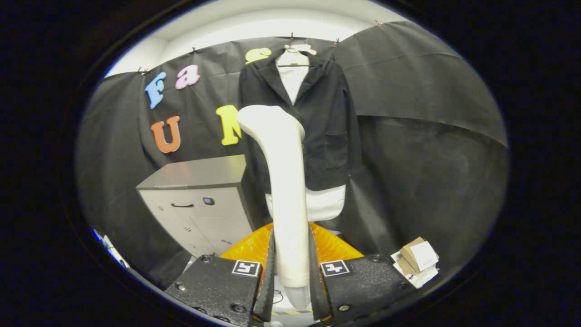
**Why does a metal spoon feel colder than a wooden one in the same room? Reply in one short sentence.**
Metal conducts heat away from your hand faster than wood does.

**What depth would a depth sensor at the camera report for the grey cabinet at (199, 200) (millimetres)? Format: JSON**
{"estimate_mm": 444}

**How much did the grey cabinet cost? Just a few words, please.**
Can't tell from a photo.

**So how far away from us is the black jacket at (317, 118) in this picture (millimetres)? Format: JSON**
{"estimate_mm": 512}

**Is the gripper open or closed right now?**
The gripper is closed around a long white object.

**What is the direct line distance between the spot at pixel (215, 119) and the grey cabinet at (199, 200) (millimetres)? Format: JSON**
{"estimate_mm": 692}

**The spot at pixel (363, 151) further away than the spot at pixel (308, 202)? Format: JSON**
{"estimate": true}

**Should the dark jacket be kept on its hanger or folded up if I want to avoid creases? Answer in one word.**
Hanger

